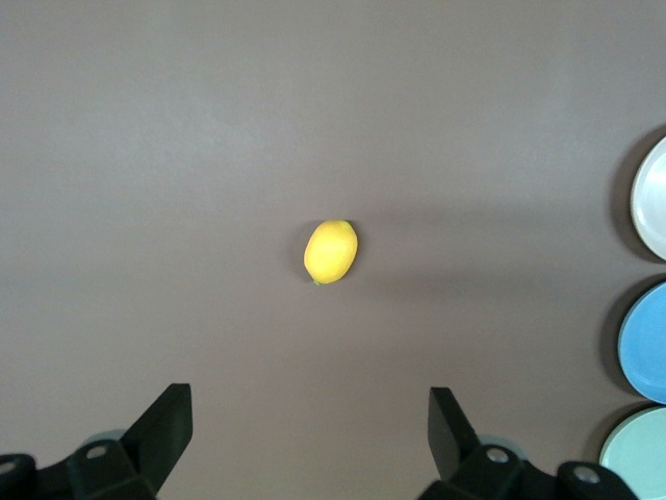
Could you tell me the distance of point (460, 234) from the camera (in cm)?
55.7

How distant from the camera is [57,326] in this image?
0.567 metres

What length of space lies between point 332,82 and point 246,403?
466 millimetres

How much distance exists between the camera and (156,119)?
1.707 feet

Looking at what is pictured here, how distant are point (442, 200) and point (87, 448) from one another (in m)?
0.506

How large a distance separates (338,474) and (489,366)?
0.932 ft

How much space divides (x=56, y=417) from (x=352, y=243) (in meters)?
0.510

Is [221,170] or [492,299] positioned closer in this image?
[221,170]

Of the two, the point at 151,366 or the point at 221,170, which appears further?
the point at 151,366

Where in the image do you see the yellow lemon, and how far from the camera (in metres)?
(330, 252), 0.499 metres

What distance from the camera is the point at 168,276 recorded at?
1.832 feet

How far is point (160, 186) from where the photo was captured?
0.536 metres

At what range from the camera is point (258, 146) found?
530mm

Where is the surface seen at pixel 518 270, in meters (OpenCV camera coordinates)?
(0.258, 0.022, 0.568)

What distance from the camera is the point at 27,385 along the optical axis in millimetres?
582

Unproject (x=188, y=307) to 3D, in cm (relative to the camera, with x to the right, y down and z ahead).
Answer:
(-20.8, 7.5, 56.7)

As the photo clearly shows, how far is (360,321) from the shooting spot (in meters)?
0.576

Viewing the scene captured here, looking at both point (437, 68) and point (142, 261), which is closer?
point (437, 68)
